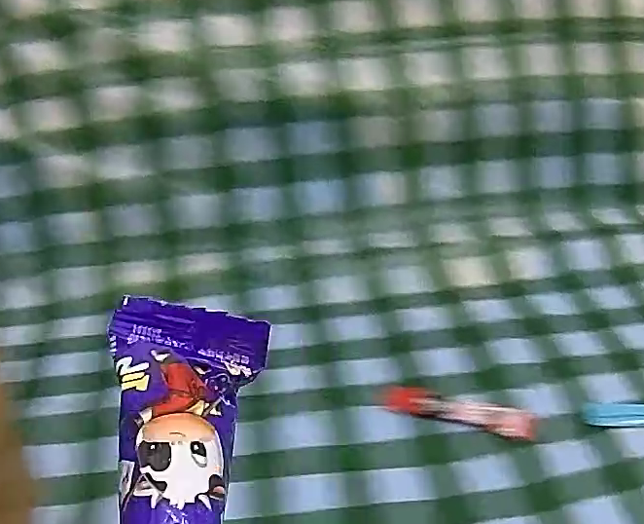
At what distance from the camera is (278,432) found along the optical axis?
19.75 inches

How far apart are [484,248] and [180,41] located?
34.1 cm

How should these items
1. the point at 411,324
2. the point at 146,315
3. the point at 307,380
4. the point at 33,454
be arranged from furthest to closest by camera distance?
1. the point at 411,324
2. the point at 307,380
3. the point at 33,454
4. the point at 146,315

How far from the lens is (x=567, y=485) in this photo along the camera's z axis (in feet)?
1.46

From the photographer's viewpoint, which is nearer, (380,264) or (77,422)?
(77,422)

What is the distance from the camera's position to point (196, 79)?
65.6 cm

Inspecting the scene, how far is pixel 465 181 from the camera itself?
28.21 inches

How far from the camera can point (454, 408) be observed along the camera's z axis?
0.51 meters

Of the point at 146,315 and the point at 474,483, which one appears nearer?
the point at 146,315

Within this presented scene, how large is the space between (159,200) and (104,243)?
0.225ft

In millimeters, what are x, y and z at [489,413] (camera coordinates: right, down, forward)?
(123, 104, 507)

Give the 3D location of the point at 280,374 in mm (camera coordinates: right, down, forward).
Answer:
(-32, 86, 559)

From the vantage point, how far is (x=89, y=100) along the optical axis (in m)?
0.65

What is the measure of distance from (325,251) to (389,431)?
23.4 centimetres

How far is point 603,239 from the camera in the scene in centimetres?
69.5

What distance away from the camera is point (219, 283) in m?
0.67

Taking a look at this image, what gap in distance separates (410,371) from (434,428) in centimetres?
6.3
